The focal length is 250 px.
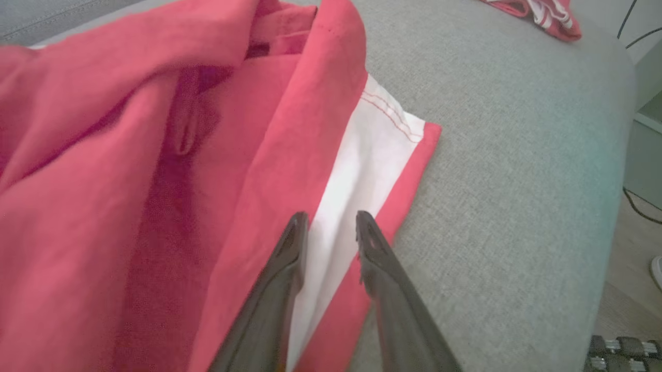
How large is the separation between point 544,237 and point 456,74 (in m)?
0.142

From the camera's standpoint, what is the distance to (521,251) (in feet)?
0.460

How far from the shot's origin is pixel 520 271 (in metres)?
0.135

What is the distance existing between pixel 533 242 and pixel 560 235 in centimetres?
2.5

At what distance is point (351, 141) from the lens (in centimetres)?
12.1

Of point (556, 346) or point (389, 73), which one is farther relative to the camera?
point (389, 73)

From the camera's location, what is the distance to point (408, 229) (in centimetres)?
13.1

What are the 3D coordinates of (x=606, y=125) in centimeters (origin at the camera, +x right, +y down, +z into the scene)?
(24.7, -6.5, 21.3)

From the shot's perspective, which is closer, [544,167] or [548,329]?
[548,329]

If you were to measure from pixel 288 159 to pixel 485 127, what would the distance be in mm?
153

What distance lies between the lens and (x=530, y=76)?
0.743 ft

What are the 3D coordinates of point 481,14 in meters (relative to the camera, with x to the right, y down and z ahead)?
(0.167, -0.204, 0.271)

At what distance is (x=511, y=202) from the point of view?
0.153m

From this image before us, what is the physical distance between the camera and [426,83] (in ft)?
0.637

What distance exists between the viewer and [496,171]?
0.533 ft

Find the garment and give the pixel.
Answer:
(155, 181)

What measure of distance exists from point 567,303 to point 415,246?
9.5 cm

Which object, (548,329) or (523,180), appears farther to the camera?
(523,180)
